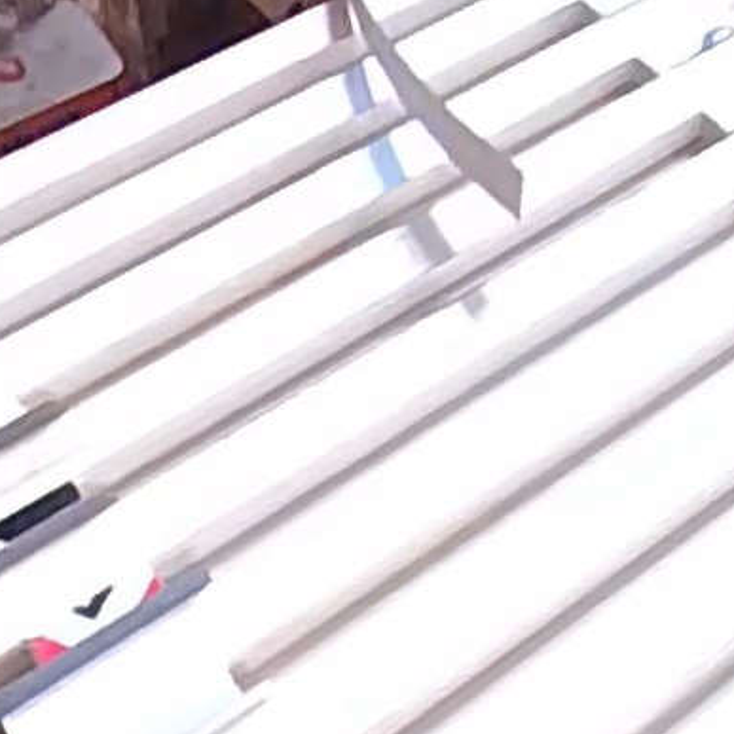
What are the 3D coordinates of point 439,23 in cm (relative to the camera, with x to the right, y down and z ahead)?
(3.8, -18.0, 73.1)

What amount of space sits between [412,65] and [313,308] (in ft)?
0.527

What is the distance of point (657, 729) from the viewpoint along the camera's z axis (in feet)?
1.648

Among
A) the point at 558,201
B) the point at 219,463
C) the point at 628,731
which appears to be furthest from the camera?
the point at 558,201

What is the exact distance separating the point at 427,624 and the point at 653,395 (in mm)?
145

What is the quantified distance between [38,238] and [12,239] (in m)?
0.012

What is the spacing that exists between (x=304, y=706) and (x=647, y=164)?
1.030 feet

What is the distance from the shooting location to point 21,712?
50.2 cm

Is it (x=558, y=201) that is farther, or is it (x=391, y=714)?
(x=558, y=201)

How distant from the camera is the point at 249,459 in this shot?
1.856 ft

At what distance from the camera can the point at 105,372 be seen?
1.999 feet

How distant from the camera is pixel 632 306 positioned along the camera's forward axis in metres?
0.619

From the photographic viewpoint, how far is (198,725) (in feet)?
1.627

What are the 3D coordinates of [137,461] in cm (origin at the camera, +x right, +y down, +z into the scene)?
(-9.2, 3.8, 57.7)

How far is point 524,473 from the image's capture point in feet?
1.860

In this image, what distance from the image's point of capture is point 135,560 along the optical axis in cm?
53.8

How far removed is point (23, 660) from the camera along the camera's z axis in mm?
519

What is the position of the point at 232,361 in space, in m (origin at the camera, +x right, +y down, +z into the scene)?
(-0.057, -0.003, 0.607)

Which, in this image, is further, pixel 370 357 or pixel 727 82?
pixel 727 82

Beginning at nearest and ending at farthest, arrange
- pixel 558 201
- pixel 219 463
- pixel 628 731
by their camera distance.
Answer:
pixel 628 731, pixel 219 463, pixel 558 201

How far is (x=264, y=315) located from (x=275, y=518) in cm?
10.6

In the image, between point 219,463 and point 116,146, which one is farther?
point 116,146

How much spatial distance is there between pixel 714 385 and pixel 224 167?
25.1 cm
